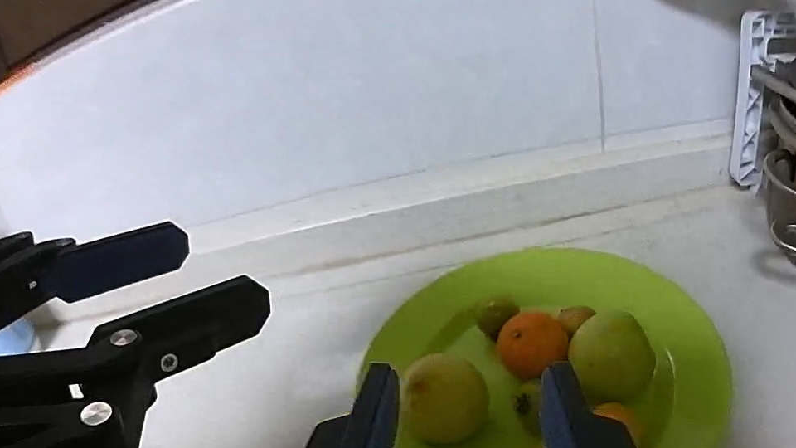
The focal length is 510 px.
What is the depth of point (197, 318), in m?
0.115
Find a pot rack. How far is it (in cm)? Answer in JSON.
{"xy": [782, 51], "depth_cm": 33.1}
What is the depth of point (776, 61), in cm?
33.3
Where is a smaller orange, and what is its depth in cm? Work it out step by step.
Pixel: (533, 340)
Opposite edges: (503, 363), (559, 323)
Size in the image = √((559 − 503)² + (363 − 323)²) = 69 px
Physical size ≈ 3.9 cm
Depth = focal length × physical size / size in the image = 510 × 3.9 / 69 = 28.8 cm
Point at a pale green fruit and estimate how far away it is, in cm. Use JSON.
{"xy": [611, 355], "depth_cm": 25.2}
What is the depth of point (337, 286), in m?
0.401
